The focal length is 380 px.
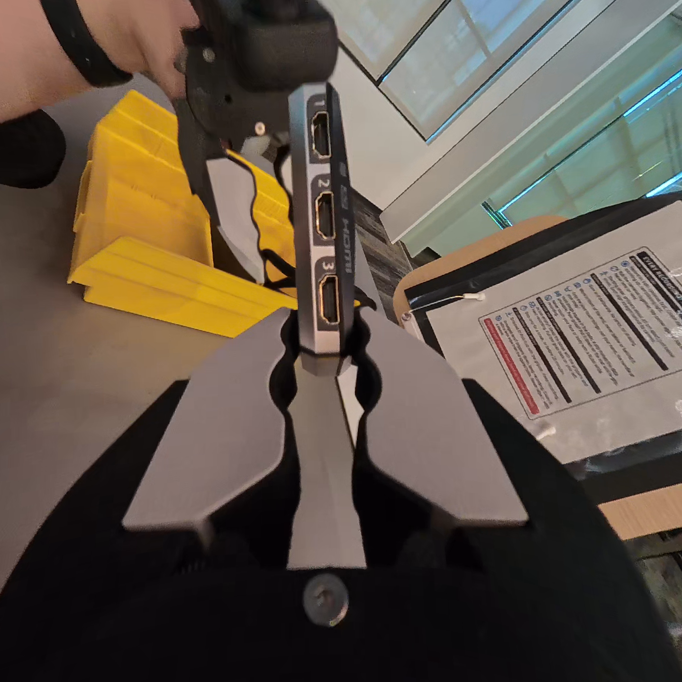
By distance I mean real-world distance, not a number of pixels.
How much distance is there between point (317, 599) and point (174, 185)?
0.504 meters

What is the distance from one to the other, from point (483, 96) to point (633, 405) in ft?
11.490

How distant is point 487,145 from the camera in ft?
10.343

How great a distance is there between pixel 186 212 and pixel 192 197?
0.072ft

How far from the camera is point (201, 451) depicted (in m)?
0.076

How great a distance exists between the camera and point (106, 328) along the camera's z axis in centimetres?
33.4

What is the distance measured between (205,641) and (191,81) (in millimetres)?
241

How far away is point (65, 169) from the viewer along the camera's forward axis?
39.0 cm

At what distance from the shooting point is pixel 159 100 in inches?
23.07

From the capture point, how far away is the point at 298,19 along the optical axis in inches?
5.36

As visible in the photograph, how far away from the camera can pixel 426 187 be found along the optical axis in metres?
3.495

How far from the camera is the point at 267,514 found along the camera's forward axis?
71 millimetres

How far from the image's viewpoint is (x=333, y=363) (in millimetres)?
120

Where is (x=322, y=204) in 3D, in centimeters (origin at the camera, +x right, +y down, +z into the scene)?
(-0.6, -4.2, 11.5)

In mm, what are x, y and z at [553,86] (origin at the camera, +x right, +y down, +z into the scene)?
(1591, -1913, 2883)

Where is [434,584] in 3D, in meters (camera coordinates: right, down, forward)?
(0.013, 0.033, 0.053)

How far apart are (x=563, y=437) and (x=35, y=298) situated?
1.571ft

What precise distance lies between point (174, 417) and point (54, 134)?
18.31 inches
